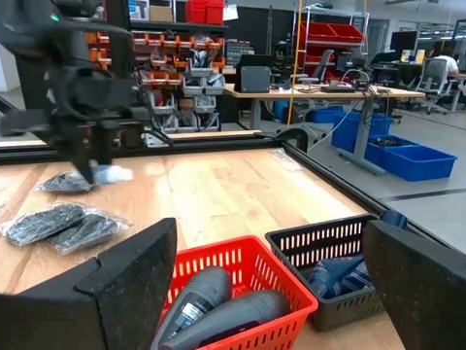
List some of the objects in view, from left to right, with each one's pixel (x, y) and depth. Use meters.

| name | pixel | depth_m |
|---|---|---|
| clear plastic bagged item | [96, 227] | 0.400 |
| dark gray bottle | [210, 288] | 0.272 |
| dark gray bottle | [233, 317] | 0.237 |
| red plastic bin | [250, 264] | 0.325 |
| black plastic basket | [300, 248] | 0.356 |
| blue plastic bin | [324, 116] | 4.069 |
| blue plastic bin | [344, 137] | 3.423 |
| red plastic bin | [348, 33] | 4.763 |
| blue plastic bin | [374, 154] | 3.128 |
| black computer monitor | [401, 40] | 4.896 |
| blue plastic bin | [417, 162] | 2.761 |

